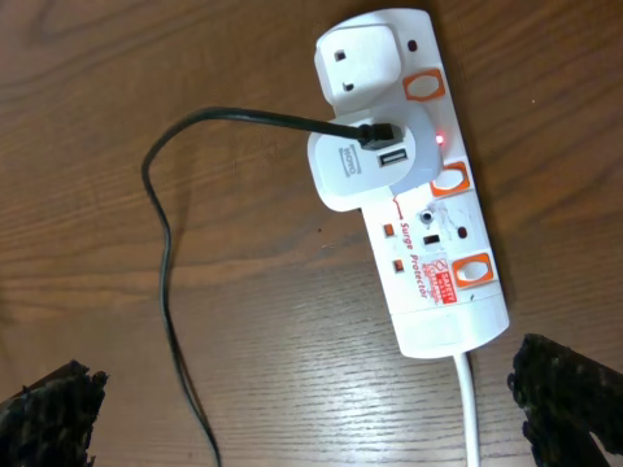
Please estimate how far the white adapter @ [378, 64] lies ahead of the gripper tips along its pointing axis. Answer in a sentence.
Only counting the approach direction, the white adapter @ [378, 64] is forward of the fingertip plane by 0.183 metres.
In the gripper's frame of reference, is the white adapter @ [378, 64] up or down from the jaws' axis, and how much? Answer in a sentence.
The up/down offset of the white adapter @ [378, 64] from the tool axis, in the gripper's own frame, is 0.059 metres up.
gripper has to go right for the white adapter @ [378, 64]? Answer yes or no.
yes
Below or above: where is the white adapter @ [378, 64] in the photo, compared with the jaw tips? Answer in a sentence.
The white adapter @ [378, 64] appears above the jaw tips in the photo.
